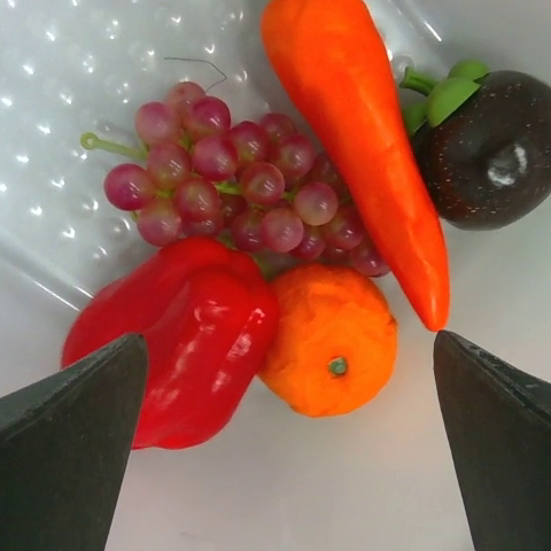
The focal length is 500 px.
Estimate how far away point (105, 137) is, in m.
0.225
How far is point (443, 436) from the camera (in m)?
0.197
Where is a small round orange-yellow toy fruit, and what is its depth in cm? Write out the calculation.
Location: (328, 366)
Edges: (321, 416), (340, 267)
Apparent size = √((340 − 321)² + (416 − 267)²) = 150 px
Real size ≈ 6.8 cm
Distance from the camera = focal length × real size / apparent size = 500 × 6.8 / 150 = 22.7 cm
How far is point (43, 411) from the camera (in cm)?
8.6
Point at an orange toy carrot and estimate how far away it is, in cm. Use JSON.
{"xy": [321, 40], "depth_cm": 17.4}
